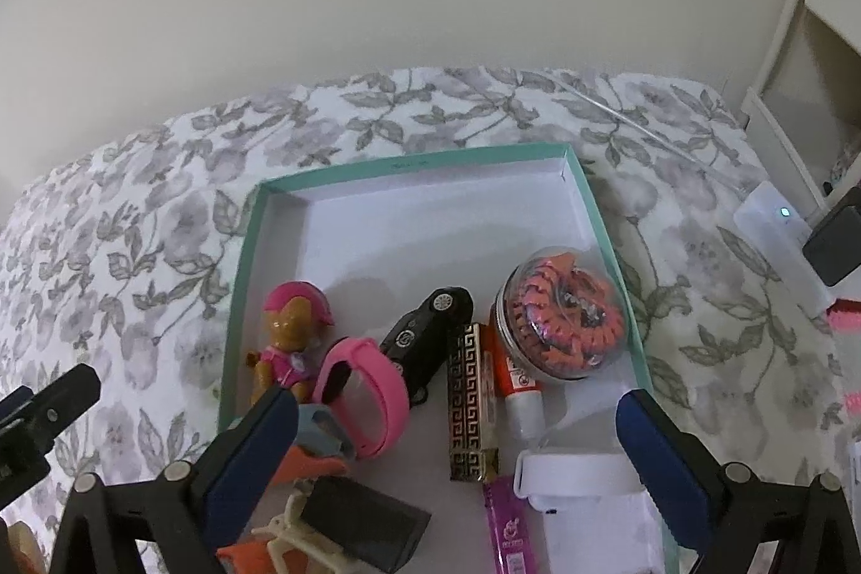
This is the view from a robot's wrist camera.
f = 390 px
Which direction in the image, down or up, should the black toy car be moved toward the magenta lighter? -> Down.
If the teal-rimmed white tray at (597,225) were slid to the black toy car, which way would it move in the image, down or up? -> Down.
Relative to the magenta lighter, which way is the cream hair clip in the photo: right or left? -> Left.
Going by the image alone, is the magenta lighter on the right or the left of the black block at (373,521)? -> Right.
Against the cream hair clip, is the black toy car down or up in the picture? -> Up.
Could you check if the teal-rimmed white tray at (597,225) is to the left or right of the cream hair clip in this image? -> Right.
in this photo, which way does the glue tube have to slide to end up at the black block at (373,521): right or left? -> Left.
